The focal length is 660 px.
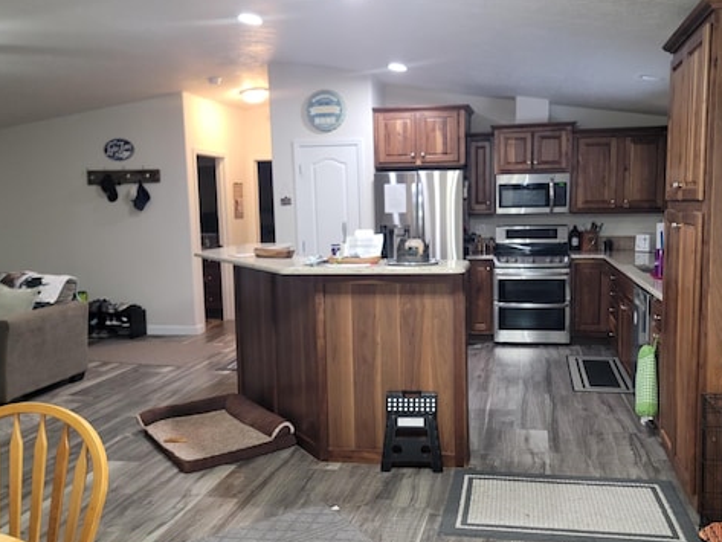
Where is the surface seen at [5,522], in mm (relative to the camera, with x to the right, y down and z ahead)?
(-1554, 1104, 2982)

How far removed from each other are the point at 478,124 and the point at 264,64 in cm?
223

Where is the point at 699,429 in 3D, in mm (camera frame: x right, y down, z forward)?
(1458, 683, 2770)

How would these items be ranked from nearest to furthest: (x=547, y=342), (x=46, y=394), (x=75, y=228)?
(x=46, y=394)
(x=547, y=342)
(x=75, y=228)

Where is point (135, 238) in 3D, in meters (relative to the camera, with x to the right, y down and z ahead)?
(-2.44, -0.34, 7.37)

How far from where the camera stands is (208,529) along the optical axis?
2.88 metres

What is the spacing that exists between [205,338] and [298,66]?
116 inches

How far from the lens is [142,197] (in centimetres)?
723

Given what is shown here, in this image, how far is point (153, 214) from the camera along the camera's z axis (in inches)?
287

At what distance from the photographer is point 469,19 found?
3951 mm

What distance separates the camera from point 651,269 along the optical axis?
5.25 metres

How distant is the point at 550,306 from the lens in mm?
6242

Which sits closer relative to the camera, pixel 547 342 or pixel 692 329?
pixel 692 329

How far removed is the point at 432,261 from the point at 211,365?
9.75 ft

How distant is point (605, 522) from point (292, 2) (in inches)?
133

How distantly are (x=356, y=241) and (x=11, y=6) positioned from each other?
2438 millimetres

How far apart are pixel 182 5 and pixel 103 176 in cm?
363

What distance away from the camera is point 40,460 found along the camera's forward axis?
5.61 feet

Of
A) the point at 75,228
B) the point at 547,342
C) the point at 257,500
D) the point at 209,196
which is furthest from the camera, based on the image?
the point at 209,196

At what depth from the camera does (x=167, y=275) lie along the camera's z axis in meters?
7.31

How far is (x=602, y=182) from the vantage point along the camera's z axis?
631 centimetres

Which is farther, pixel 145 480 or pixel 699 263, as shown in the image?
pixel 145 480

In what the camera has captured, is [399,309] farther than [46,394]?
No
